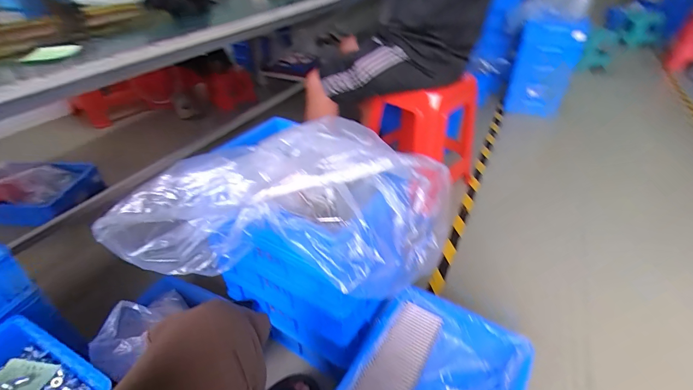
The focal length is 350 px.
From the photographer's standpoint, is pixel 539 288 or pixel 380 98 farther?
pixel 380 98

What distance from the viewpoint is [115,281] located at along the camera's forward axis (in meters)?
1.246

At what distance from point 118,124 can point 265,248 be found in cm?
165.0

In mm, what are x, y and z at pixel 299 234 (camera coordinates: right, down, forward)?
(-80, 66, 584)

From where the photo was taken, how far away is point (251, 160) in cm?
67.8

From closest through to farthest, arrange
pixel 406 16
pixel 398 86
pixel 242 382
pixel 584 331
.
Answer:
pixel 242 382, pixel 584 331, pixel 406 16, pixel 398 86

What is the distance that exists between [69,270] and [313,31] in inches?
81.73

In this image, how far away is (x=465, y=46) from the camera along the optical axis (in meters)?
1.144

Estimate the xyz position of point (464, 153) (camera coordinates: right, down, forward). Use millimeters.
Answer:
(489, -173, 1434)

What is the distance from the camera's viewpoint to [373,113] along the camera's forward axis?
131.2cm

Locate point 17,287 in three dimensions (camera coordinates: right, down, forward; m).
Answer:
(-0.645, 0.181, 0.680)

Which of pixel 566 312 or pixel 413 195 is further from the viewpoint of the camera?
pixel 566 312

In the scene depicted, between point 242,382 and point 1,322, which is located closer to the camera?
point 242,382

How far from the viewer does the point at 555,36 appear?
69.99 inches

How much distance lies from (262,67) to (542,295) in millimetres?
2110

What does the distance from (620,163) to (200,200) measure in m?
2.133

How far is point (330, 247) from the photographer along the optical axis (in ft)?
1.874

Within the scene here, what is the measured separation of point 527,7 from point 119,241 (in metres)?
2.452

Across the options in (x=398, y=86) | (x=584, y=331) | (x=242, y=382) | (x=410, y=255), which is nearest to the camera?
(x=242, y=382)

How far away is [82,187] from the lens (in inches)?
52.38

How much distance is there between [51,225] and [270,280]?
82.1 cm

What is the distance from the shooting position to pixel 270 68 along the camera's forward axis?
2.396 meters

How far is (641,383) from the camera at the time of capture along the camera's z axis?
2.709 ft
